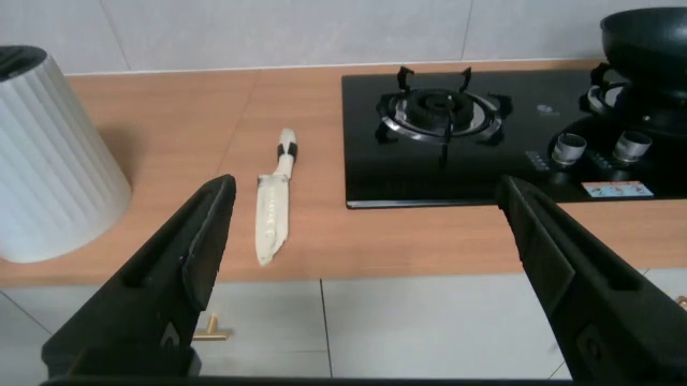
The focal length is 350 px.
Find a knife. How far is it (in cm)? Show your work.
Pixel: (275, 204)
Edges: (257, 194), (288, 198)
Size in pixels = √((288 − 257)² + (198 − 194)²) = 31 px
Actual size ≈ 4.3 cm
Depth = focal length × actual size ÷ size in pixels = 350 × 4.3 ÷ 31 = 48.5 cm
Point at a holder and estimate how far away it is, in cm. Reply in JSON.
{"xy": [48, 161], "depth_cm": 36.0}
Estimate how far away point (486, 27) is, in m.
0.829
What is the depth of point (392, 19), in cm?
80.6
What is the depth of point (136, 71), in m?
0.858
